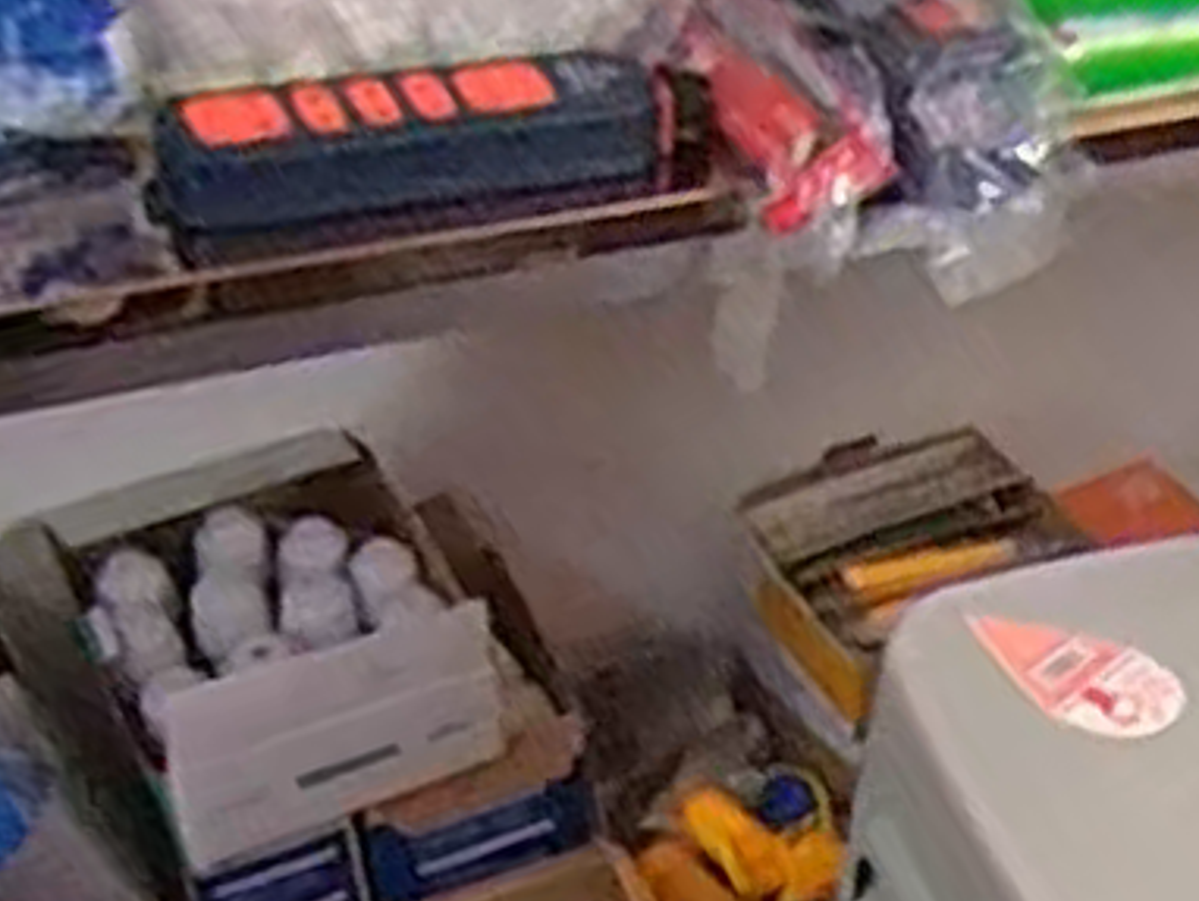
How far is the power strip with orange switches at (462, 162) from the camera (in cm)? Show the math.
Edges: (150, 187), (710, 123)
Actual size: about 21.4 cm
Size in the image = sqrt((710 - 150)^2 + (187 - 123)^2) = 564 px
Focal length: about 2020 px
Distance = focal length * actual size / size in the image = 2020 * 21.4 / 564 = 76.6 cm
